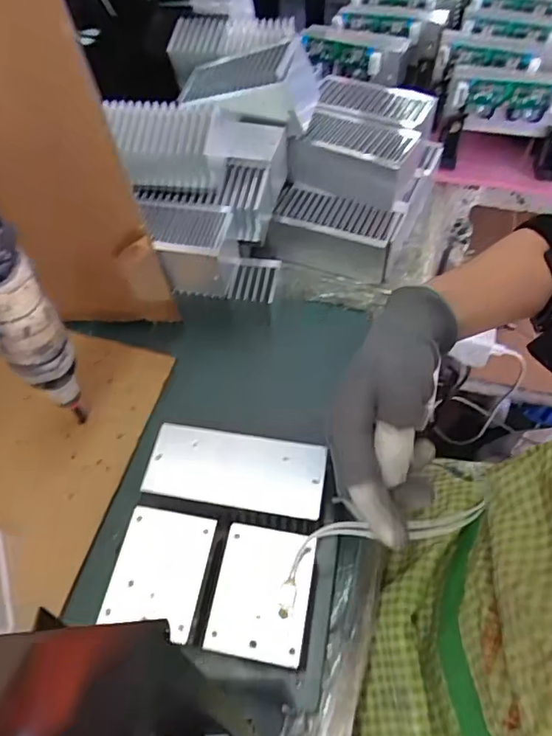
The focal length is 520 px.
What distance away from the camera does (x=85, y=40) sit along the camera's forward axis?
0.62 metres

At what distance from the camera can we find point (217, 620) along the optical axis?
29.9 centimetres

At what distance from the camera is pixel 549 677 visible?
0.27 meters

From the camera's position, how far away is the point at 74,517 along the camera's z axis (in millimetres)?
396

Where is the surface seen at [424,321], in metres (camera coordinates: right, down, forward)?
(0.094, -0.029, 0.325)

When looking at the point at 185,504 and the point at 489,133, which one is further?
the point at 489,133

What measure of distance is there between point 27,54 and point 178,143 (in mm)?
184

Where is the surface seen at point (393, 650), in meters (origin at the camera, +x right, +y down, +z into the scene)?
(0.097, 0.233, 0.425)

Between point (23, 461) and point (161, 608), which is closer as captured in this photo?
point (161, 608)

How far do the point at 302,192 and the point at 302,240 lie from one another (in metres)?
0.05

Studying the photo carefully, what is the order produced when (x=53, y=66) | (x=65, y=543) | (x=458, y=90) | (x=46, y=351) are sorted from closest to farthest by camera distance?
(x=53, y=66) < (x=46, y=351) < (x=65, y=543) < (x=458, y=90)

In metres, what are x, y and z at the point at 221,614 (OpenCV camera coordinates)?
(-0.032, 0.144, 0.300)

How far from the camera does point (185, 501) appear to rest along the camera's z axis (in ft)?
1.10

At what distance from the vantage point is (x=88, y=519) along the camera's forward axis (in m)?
0.40

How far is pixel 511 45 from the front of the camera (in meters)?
0.58

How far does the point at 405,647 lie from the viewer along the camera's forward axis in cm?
42.1

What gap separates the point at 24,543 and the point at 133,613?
0.441 feet

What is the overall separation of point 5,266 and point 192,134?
0.23 meters

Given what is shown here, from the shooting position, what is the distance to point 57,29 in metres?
0.27

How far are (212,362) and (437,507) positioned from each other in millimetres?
261

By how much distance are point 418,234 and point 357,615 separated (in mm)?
381

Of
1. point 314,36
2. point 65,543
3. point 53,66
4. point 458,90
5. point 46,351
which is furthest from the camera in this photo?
point 314,36

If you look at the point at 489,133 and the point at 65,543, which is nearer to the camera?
the point at 65,543
